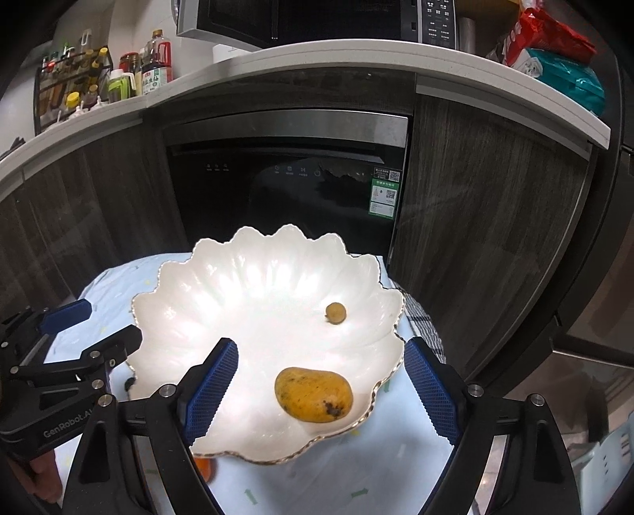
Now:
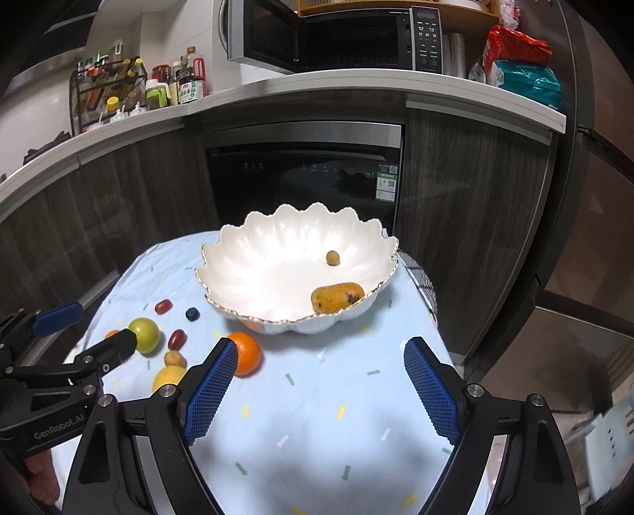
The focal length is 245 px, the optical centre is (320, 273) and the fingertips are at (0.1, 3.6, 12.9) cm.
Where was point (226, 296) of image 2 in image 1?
[161, 370]
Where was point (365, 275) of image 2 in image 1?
[354, 341]
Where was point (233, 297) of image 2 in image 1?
[172, 369]
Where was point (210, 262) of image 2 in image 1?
[141, 319]
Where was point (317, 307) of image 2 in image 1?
[283, 409]
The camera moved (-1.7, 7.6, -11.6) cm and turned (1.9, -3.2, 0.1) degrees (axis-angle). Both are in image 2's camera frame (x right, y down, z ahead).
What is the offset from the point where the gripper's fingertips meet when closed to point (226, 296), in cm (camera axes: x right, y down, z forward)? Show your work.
In image 1: (161, 370)
Lens distortion: too large to triangulate
Depth ≈ 31.7 cm
Right of the camera ≈ -12.9 cm
Down from the camera ≈ 3.2 cm
From the fingertips = (right, down, depth) − fingertips = (-12.9, 3.2, 31.7) − (0.1, 3.6, 12.9) = (-13.0, -0.4, 18.8) cm
Would closing now pinch that exact spot? no
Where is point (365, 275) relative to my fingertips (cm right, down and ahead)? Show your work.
In image 1: (354, 341)
Lens distortion: small
Corrected for the turn = (354, 341) rotated by (-1.9, 3.2, -0.1) degrees = (369, 350)
Shift in y = 350 − 275 = 75 px
Pixels from centre = 350 − 273 = 77 px
Depth = (focal length × move down − pixels from centre × move ahead) ÷ shift = (245 × 7.6 − 77 × (-11.6)) ÷ 75 = (1862 − (-893.2)) ÷ 75 = 2755.2 ÷ 75 = 36.7 cm
Right of the camera = (x − centre x) × depth ÷ focal length = (365 − 320) × 36.7 ÷ 245 = 6.7 cm
Down from the camera = (y − centre y) × depth ÷ focal length = (275 − 273) × 36.7 ÷ 245 = 0.3 cm
From the fingertips = (right, down, depth) − fingertips = (6.7, 0.3, 36.7) − (0.1, 3.6, 12.9) = (6.6, -3.3, 23.8) cm
Would closing now pinch that exact spot? no
